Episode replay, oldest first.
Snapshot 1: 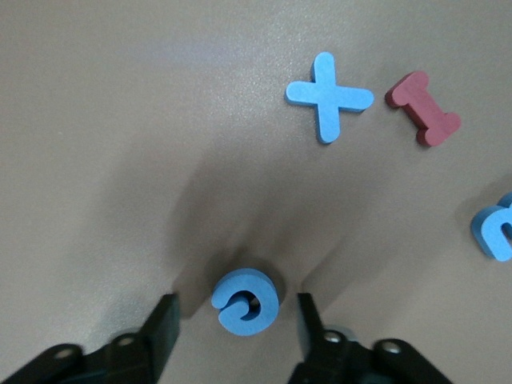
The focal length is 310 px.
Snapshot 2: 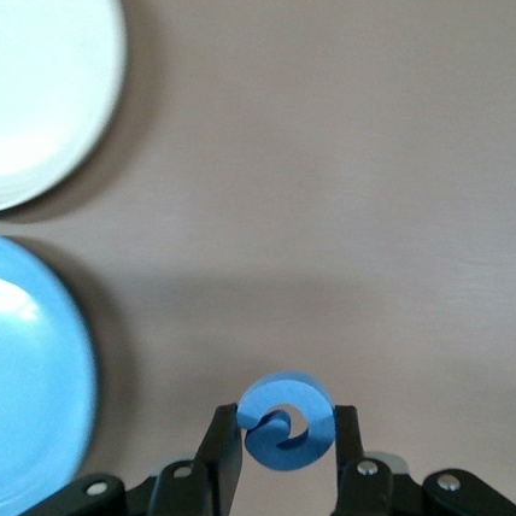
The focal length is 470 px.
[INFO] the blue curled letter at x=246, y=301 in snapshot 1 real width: 3.0 centimetres
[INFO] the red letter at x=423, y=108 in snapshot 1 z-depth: 13.3 centimetres
